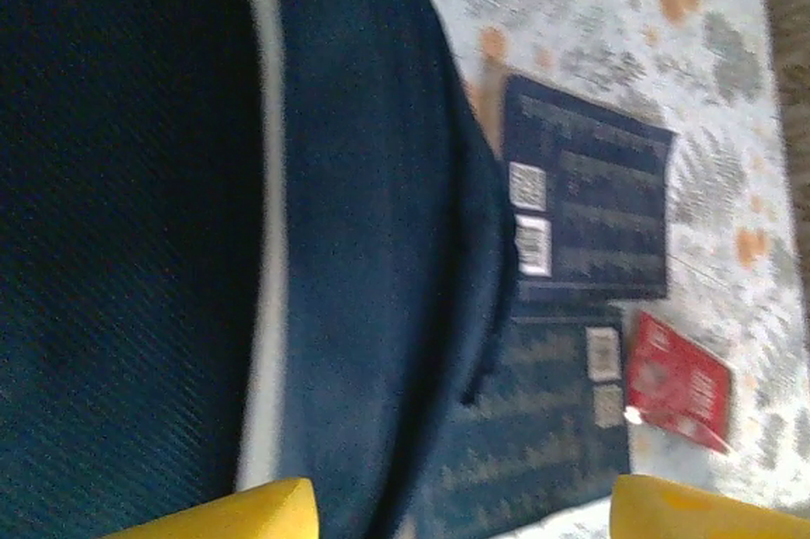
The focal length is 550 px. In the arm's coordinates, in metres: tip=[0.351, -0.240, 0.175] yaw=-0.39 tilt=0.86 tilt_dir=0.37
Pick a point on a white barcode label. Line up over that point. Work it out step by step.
White barcode label: pixel (525, 180)
Going straight down, the gripper lands at: (296, 450)
Error right in the image ≈ 0.170 m
Error up in the image ≈ 0.125 m
Image right, in the arm's axes = (cos(yaw), sin(yaw)) = (cos(-0.39), sin(-0.39)) = (0.925, -0.380)
Image up, in the arm's axes = (-sin(yaw), cos(yaw)) = (0.380, 0.925)
Move = error right * image right + error up * image up = 0.170 * (0.925, -0.380) + 0.125 * (0.380, 0.925) = (0.205, 0.051) m
Target = tip + move = (0.351, -0.240) + (0.205, 0.051) = (0.556, -0.189) m
Length of the move = sqrt(0.205^2 + 0.051^2) = 0.211 m
Already lined up (within 0.02 m)? 0.211 >= 0.02, so no
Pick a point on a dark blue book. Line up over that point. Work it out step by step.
Dark blue book: pixel (538, 448)
Going straight down, the gripper lands at: (296, 450)
Error right in the image ≈ 0.182 m
Error up in the image ≈ -0.031 m
Image right, in the arm's axes = (cos(yaw), sin(yaw)) = (cos(-0.39), sin(-0.39)) = (0.925, -0.380)
Image up, in the arm's axes = (-sin(yaw), cos(yaw)) = (0.380, 0.925)
Move = error right * image right + error up * image up = 0.182 * (0.925, -0.380) + (-0.031) * (0.380, 0.925) = (0.157, -0.098) m
Target = tip + move = (0.351, -0.240) + (0.157, -0.098) = (0.508, -0.338) m
Length of the move = sqrt(0.157^2 + (-0.098)^2) = 0.185 m
Already lined up (within 0.02 m)? 0.185 >= 0.02, so no
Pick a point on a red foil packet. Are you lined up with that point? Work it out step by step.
Red foil packet: pixel (678, 383)
Going straight down, the gripper lands at: (296, 450)
Error right in the image ≈ 0.348 m
Error up in the image ≈ -0.002 m
Image right, in the arm's axes = (cos(yaw), sin(yaw)) = (cos(-0.39), sin(-0.39)) = (0.925, -0.380)
Image up, in the arm's axes = (-sin(yaw), cos(yaw)) = (0.380, 0.925)
Move = error right * image right + error up * image up = 0.348 * (0.925, -0.380) + (-0.002) * (0.380, 0.925) = (0.321, -0.134) m
Target = tip + move = (0.351, -0.240) + (0.321, -0.134) = (0.672, -0.374) m
Length of the move = sqrt(0.321^2 + (-0.134)^2) = 0.348 m
Lined up (within 0.02 m)? 0.348 >= 0.02, so no
